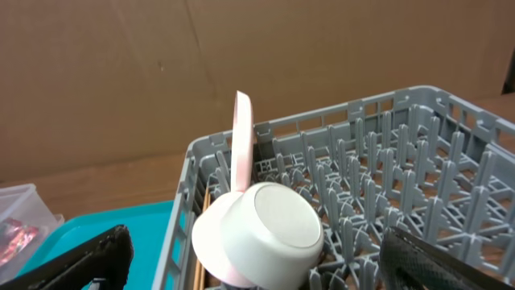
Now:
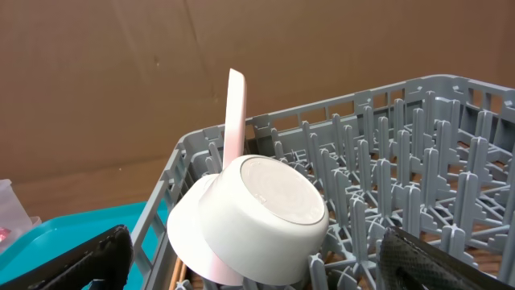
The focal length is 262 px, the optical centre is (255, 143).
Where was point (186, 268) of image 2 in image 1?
[205, 270]
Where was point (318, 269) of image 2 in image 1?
[315, 280]
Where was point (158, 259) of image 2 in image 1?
[184, 265]
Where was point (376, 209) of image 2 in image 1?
[363, 216]
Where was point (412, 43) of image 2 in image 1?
[403, 51]
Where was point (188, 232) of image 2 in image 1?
[212, 248]
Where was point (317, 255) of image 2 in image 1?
[315, 269]
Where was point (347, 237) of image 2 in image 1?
[337, 241]
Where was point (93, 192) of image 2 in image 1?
[107, 188]
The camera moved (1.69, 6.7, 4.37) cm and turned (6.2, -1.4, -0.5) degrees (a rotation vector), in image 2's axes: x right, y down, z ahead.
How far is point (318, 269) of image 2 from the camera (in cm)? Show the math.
Same point in image 1: (315, 280)
Lens distortion: small
Without the rotation = (315, 280) rotated by (-6.2, 1.4, 0.5) degrees = (325, 320)
Disparity in y = 320 - 269 = 51 px
Pixels from centre = 320 - 143 = 177 px
Depth = (focal length · move down - pixels from centre · move ahead) / disparity = (262 · 6.7 - 177 · 4.37) / 51 = (1755.4 - 773.49) / 51 = 981.91 / 51 = 19.3 cm
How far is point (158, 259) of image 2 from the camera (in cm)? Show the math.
Same point in image 1: (184, 265)
Lens distortion: small
Without the rotation = (184, 265) rotated by (-6.2, 1.4, 0.5) degrees = (186, 300)
Disparity in y = 300 - 259 = 41 px
Pixels from centre = 300 - 143 = 157 px
Depth = (focal length · move down - pixels from centre · move ahead) / disparity = (262 · 6.7 - 157 · 4.37) / 41 = (1755.4 - 686.09) / 41 = 1069.31 / 41 = 26.1 cm
